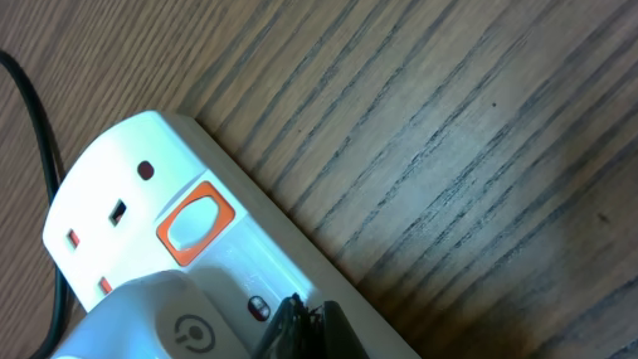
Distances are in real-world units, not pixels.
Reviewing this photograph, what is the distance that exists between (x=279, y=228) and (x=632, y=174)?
0.086 m

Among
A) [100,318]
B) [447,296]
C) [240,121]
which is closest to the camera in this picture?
[100,318]

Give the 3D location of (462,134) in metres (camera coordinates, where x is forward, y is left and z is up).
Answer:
(0.104, -0.037, 0.012)

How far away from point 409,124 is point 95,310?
87 mm

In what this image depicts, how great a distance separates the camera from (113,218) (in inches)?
4.96

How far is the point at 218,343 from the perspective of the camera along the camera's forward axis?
89mm

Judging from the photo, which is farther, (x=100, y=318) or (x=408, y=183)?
(x=408, y=183)

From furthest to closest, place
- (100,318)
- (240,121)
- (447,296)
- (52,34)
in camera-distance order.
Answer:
(52,34) → (240,121) → (447,296) → (100,318)

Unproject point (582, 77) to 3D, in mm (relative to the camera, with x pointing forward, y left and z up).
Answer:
(92, -60, 23)

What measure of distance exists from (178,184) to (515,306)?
0.095m

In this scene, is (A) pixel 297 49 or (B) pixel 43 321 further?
(B) pixel 43 321

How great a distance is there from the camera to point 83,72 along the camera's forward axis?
16.8cm

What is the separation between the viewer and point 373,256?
4.52 inches

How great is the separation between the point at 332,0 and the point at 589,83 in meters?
0.071

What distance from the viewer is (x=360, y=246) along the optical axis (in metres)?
0.116

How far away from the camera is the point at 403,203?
0.111 metres

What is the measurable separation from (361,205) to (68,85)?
0.140 m

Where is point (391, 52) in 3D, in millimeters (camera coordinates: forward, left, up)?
(111, -20, 35)

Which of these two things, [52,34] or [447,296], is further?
[52,34]

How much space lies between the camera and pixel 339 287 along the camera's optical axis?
11.0cm

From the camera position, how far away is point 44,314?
0.182 m

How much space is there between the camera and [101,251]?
12.7cm

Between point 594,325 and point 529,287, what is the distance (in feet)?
0.049
